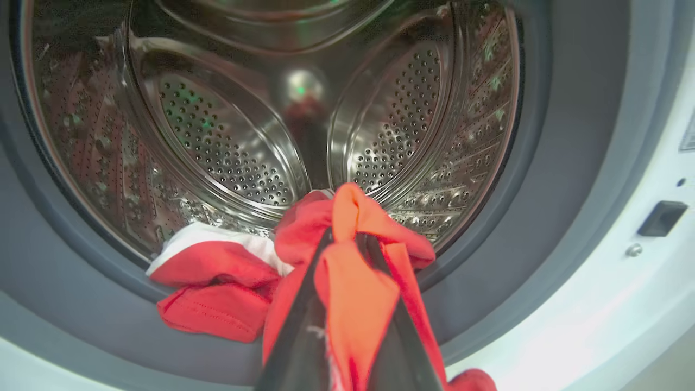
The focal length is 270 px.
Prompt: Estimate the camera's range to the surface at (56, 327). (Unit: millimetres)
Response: 136

